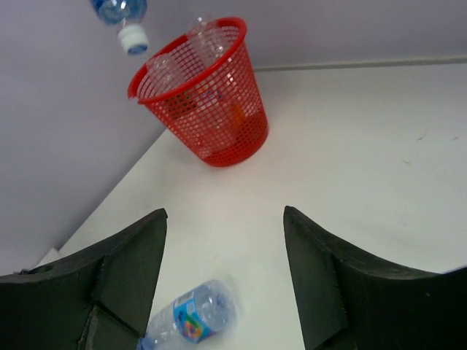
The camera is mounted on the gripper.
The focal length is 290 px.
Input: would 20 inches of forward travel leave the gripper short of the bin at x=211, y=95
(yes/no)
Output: No
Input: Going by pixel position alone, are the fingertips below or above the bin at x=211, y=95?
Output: Below
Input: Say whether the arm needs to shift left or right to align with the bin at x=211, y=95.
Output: Left
